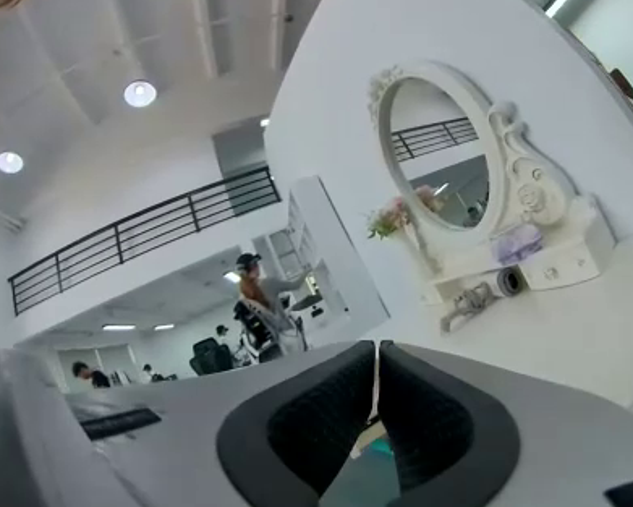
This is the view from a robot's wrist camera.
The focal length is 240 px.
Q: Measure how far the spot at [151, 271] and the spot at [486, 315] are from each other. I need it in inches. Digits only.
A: 179.0
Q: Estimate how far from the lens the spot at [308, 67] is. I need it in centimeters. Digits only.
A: 128.5
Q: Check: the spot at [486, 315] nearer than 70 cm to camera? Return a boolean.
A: true
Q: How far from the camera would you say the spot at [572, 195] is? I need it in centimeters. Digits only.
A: 31.9
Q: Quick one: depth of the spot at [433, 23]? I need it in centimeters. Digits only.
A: 44.0
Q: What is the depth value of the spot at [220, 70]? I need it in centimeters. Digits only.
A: 443.5
